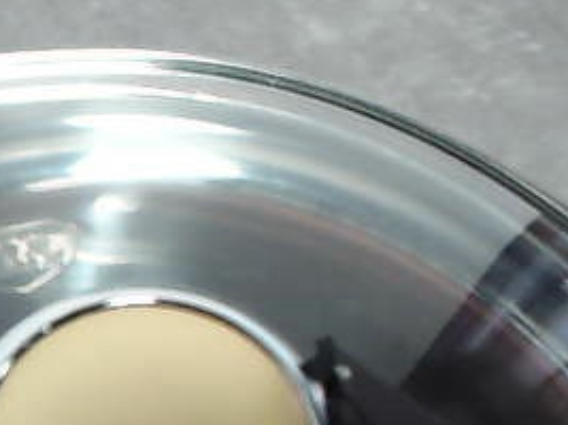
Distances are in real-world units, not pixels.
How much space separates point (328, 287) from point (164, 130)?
1.87 inches

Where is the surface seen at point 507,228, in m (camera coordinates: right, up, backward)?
(0.044, -0.003, -0.201)

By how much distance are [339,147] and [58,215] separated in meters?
0.060

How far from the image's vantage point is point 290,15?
44.6 cm

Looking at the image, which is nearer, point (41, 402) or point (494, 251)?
point (41, 402)

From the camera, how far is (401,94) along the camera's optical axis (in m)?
0.427

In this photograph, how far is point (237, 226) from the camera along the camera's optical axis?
196 mm

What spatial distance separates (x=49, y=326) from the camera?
116mm

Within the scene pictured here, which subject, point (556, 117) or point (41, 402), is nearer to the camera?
point (41, 402)

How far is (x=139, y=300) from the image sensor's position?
0.390 feet

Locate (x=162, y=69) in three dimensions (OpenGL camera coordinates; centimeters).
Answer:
(-2.7, 3.2, -21.1)

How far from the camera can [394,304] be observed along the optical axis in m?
0.194

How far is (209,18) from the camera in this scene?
435mm

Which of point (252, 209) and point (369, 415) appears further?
point (252, 209)

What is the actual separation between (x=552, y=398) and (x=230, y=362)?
0.093 m

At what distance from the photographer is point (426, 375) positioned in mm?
190

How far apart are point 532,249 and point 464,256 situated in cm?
1.3

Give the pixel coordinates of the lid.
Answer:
(149, 205)
